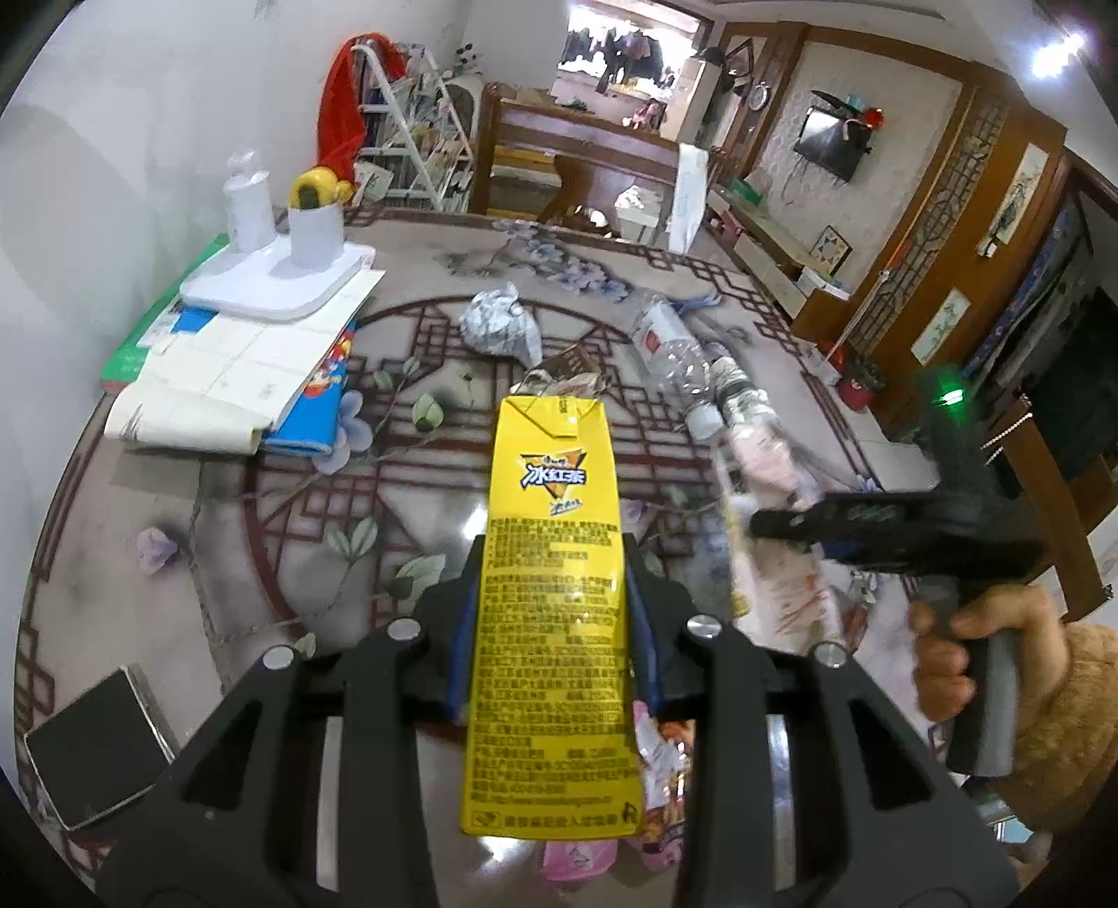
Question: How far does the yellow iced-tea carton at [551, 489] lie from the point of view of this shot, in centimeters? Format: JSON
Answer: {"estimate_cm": 12.1}

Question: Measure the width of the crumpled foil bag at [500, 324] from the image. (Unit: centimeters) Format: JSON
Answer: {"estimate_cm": 5.8}

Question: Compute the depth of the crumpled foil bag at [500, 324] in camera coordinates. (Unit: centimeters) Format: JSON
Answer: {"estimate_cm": 35.6}

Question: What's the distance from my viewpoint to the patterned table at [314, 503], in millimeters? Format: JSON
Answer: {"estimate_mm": 260}

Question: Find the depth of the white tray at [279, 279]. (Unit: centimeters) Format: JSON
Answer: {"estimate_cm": 34.1}

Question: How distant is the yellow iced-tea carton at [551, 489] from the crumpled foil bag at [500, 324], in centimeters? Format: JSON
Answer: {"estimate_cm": 26.4}

